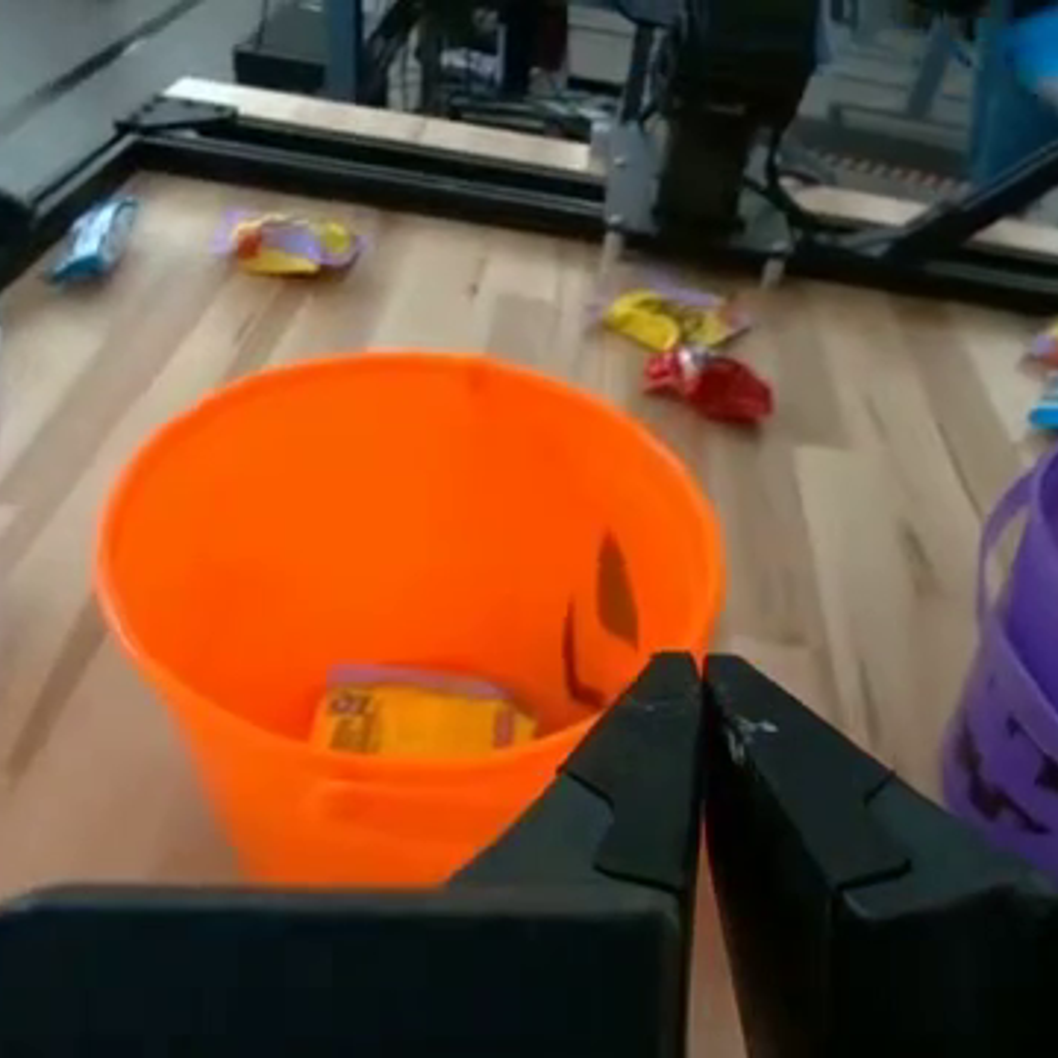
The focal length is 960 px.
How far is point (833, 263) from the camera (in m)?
0.638
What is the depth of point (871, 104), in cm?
332.2
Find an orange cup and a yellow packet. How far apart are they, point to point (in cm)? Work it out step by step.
Orange cup: at (401, 509), depth ~ 30.1 cm
Yellow packet: at (383, 718), depth ~ 30.4 cm
Gap in the image plane ~ 6.7 cm
Depth gap = 30.4 - 30.1 = 0.3 cm
Distance = sqrt(gap in the image plane**2 + depth gap**2) = sqrt(6.7**2 + 0.3**2) = 6.7 cm
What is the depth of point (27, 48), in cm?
308.3
